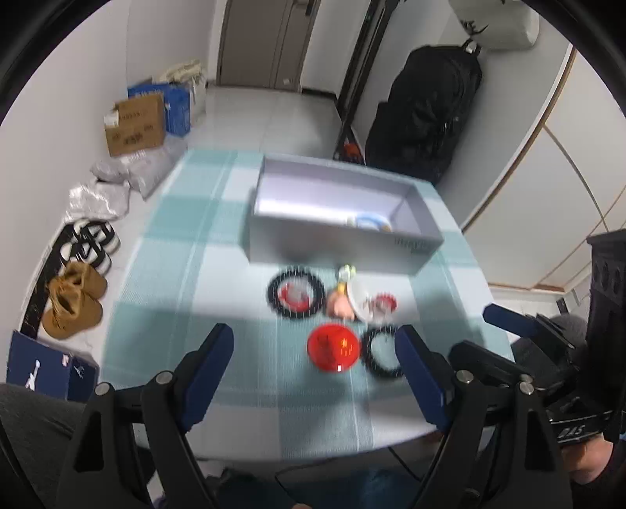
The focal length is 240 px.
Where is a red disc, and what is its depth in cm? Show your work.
Pixel: (333, 348)
Opposite edges: (306, 347), (360, 347)
Apparent span = 360 - 306 = 54 px
Actual span ~ 4.4 cm
Distance = focal length * actual span / apparent span = 240 * 4.4 / 54 = 19.6 cm
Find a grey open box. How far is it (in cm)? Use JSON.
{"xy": [340, 234], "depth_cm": 19.9}
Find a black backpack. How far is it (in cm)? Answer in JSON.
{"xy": [422, 110], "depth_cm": 41.5}
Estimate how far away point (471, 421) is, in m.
0.047
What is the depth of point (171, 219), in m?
0.232
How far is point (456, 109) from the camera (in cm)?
37.5
